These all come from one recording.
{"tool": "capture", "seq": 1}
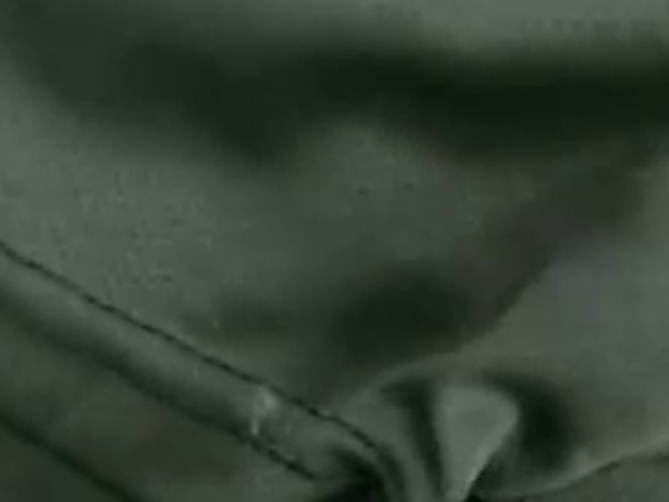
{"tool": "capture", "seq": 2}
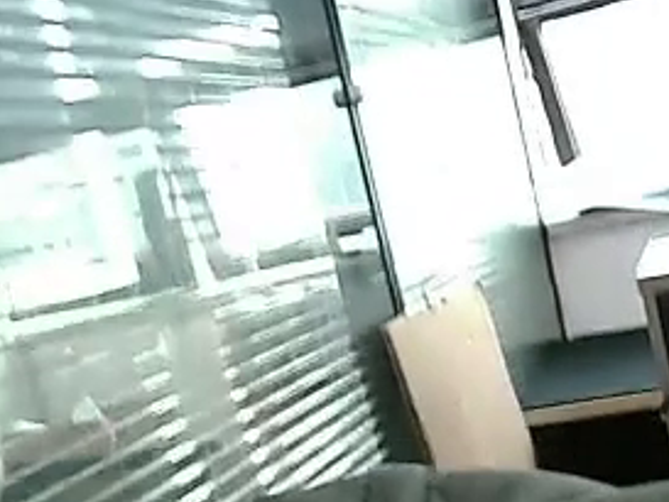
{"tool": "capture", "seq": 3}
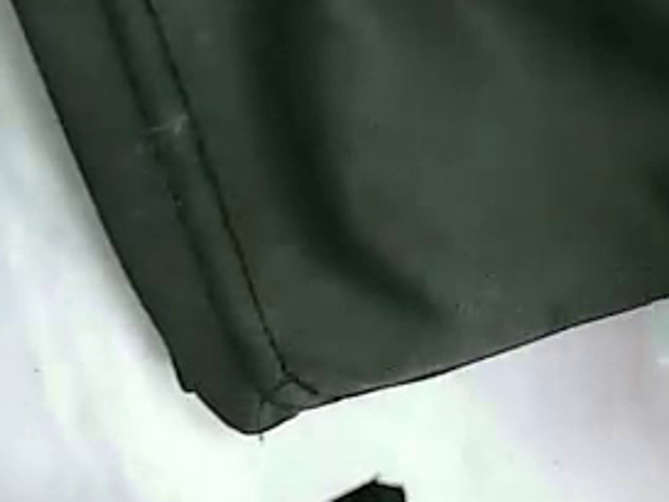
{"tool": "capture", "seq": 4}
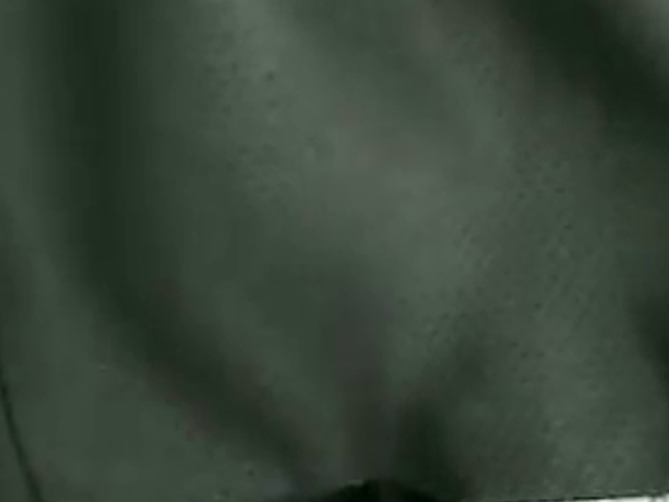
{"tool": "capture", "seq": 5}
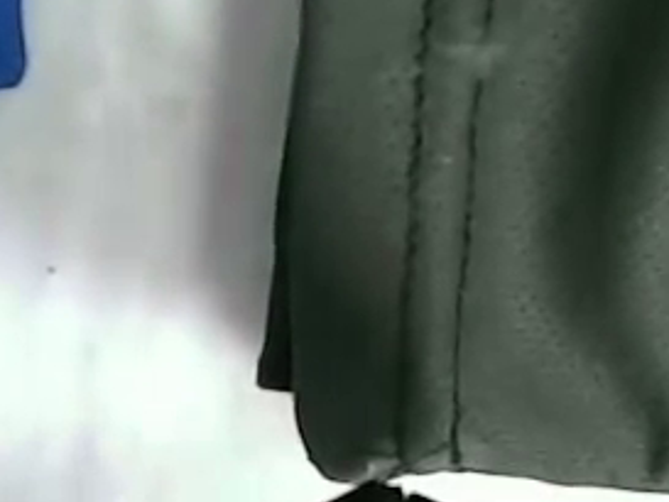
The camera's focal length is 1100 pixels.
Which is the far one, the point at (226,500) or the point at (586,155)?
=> the point at (226,500)
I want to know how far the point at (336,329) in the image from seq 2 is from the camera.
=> 192.5 centimetres
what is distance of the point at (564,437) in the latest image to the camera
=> 12.9 centimetres
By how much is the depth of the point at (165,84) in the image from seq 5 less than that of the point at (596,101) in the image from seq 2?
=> 300.0 centimetres
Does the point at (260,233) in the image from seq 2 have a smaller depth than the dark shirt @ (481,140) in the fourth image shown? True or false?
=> false
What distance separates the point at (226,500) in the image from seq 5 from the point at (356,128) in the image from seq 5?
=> 6.5 centimetres
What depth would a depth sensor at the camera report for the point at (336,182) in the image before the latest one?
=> 11.0 centimetres
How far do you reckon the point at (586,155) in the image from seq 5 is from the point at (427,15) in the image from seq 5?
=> 2.3 centimetres
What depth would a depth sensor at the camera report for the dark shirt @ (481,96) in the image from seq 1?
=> 12.5 centimetres
